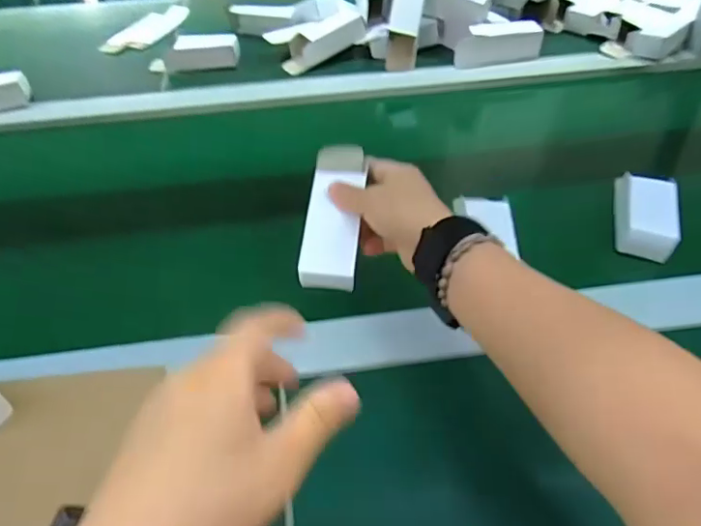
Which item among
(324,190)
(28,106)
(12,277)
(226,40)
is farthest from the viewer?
(226,40)

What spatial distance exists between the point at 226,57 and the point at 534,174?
1.898 feet

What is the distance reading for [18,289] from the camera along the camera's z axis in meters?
0.59

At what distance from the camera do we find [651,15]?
846 millimetres

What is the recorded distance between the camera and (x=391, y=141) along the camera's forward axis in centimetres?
101.8

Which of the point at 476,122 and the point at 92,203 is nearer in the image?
the point at 92,203

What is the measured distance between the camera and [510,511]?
0.42m

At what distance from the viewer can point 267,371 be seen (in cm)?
23.5

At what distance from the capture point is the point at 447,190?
108.3cm

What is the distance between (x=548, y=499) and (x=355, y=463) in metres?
0.15

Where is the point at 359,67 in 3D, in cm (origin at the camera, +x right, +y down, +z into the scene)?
(1.4, -30.5, 84.6)

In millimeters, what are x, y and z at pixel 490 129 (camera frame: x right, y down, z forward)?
(258, -247, 1000)

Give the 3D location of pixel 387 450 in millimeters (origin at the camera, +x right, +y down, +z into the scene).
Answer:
(32, 161, 467)

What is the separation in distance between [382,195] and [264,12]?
631mm

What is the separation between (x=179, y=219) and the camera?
2.496 feet

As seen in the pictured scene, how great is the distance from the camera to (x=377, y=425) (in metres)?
0.47

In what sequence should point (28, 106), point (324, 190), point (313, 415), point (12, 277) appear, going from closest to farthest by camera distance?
point (313, 415) → point (324, 190) → point (12, 277) → point (28, 106)

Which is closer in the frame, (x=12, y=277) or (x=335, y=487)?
(x=335, y=487)

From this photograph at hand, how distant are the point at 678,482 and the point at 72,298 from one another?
62.9 cm

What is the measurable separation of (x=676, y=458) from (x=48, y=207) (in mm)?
638

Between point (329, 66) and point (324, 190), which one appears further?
point (329, 66)

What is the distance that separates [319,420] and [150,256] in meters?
0.57

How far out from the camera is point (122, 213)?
0.70 m
